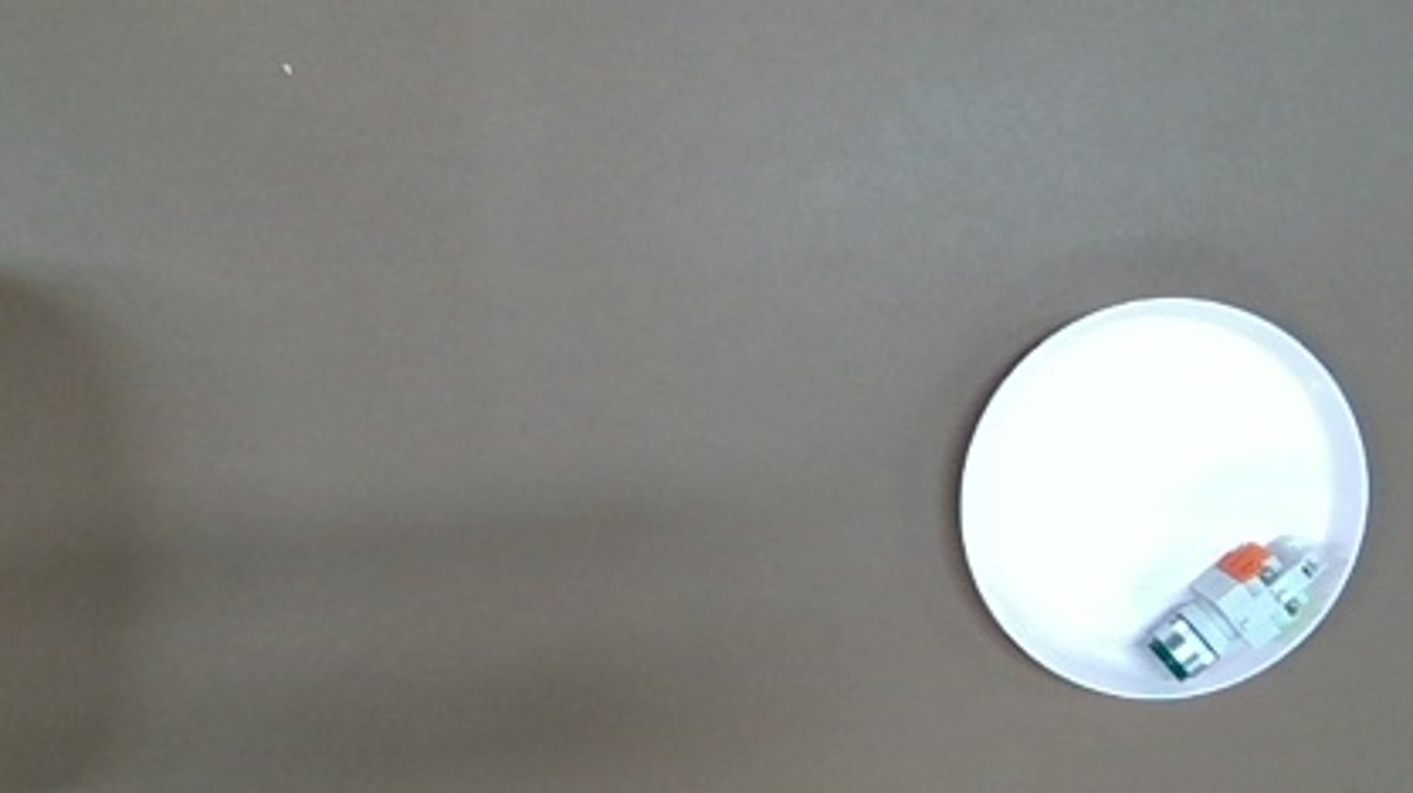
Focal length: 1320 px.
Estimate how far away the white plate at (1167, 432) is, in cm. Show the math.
Actual span ≈ 18.4 cm
Opposite edges: (964, 498), (1367, 498)
Span in pixels = 1367 - 964 = 403 px
Distance from the camera = focal length · actual span / span in pixels = 1320 · 18.4 / 403 = 60.3 cm
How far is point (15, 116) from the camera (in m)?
0.60
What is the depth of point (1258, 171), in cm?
59.1
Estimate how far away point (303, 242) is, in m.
0.61
